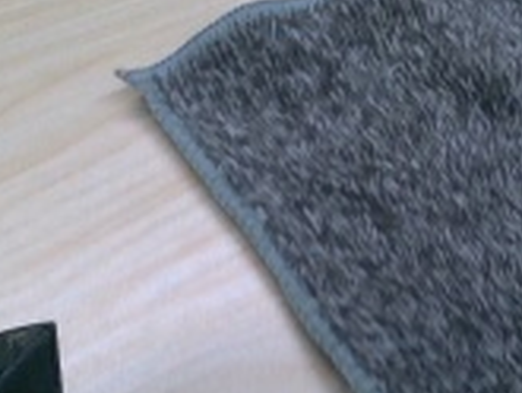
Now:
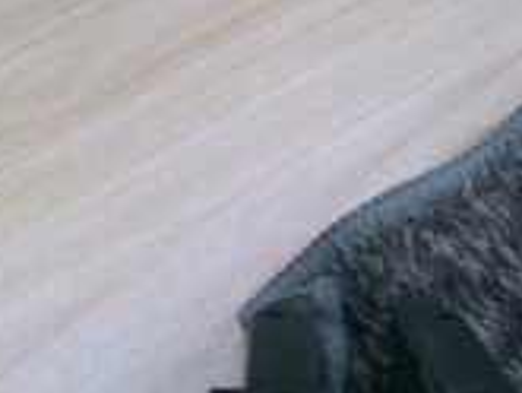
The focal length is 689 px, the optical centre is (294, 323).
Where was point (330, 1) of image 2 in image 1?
out of view
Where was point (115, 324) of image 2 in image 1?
[109, 72]
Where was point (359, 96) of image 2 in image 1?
out of view
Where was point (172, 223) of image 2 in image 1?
[148, 28]
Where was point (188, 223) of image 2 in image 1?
[157, 29]
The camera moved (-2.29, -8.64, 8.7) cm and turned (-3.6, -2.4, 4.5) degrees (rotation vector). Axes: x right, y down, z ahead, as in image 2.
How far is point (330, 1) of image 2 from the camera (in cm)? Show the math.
Match in image 1: out of view, so can't triangulate
Estimated depth ~ 15.3 cm
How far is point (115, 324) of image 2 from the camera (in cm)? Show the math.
Match in image 1: (109, 72)
Lens distortion: small
Without the rotation = (109, 72) rotated by (3.6, 2.4, -4.5) degrees = (114, 39)
Parallax in y = 39 - 324 = -285 px
Pixels from centre = 39 - 323 = -284 px
Depth = (focal length * move down - pixels from centre * move ahead) / parallax = (689 * (-8.64) - (-284) * 8.7) / (-285) = (-5952.96 - (-2470.8)) / (-285) = -3482.16 / (-285) = 12.2 cm
